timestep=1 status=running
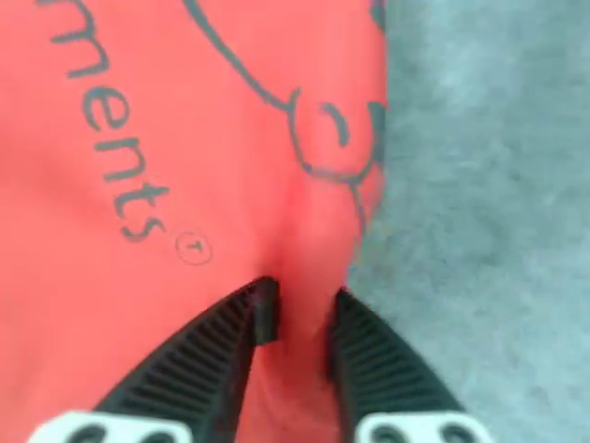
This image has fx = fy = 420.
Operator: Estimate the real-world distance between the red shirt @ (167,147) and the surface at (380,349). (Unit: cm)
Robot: The distance is about 9.0 centimetres.
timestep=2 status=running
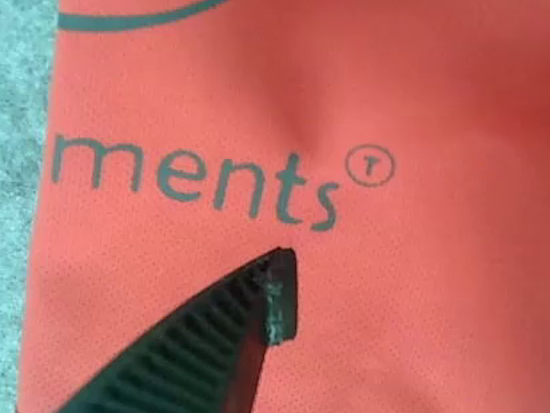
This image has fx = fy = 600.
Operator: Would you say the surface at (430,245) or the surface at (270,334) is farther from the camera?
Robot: The surface at (430,245) lies farther out.
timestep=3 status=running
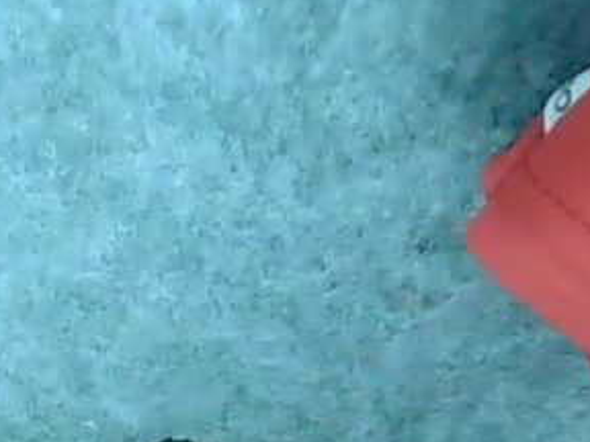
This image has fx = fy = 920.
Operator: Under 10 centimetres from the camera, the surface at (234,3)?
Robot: Nope.
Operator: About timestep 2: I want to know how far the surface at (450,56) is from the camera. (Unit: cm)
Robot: 13.8 centimetres or so.
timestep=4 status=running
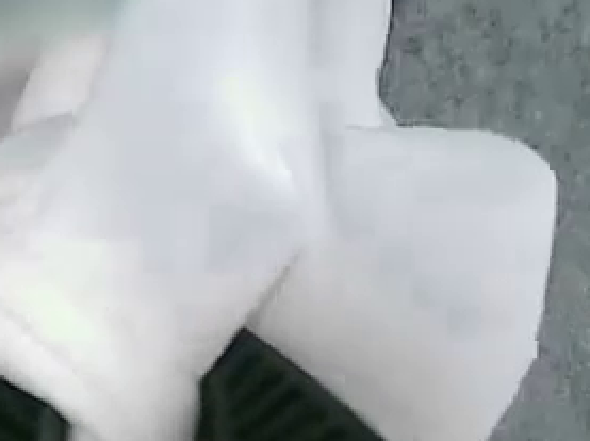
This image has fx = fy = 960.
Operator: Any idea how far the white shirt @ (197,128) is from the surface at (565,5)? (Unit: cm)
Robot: It's about 21.7 centimetres.
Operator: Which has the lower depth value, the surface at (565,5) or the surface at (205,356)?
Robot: The surface at (205,356), by the look of it.
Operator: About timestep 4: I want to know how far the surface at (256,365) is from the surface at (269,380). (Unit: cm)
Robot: ~0.4 centimetres
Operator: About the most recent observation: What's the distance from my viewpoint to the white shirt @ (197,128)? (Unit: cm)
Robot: Estimated at 13.1 centimetres.
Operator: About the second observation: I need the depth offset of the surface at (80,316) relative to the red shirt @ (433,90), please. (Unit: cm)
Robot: Something like 4.3 centimetres.
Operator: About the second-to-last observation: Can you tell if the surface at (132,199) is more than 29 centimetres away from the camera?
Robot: Nope.
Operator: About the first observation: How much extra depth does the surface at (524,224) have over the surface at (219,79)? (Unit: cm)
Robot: Looks like 3.5 centimetres.
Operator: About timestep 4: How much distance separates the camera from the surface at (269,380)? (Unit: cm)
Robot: I'd estimate 11.8 centimetres.
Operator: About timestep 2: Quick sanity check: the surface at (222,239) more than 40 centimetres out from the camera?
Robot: Nope.
